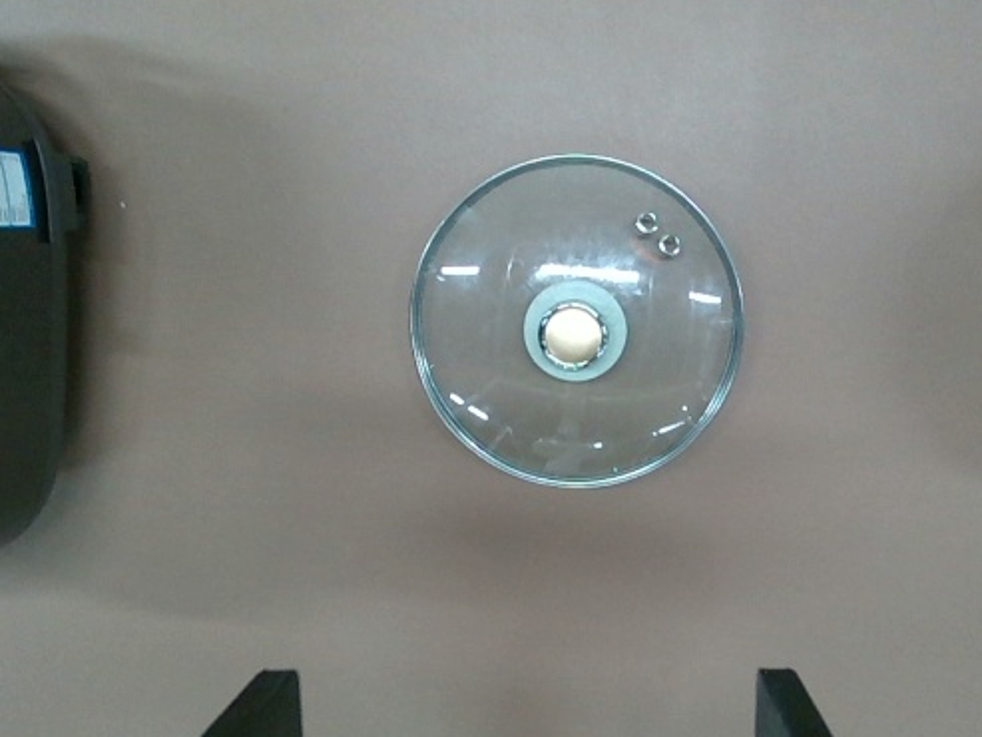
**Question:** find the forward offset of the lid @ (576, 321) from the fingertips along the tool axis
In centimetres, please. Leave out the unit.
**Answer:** 36

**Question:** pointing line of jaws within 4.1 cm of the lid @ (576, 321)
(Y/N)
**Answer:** N

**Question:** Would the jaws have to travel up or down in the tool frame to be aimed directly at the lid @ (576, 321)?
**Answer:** up

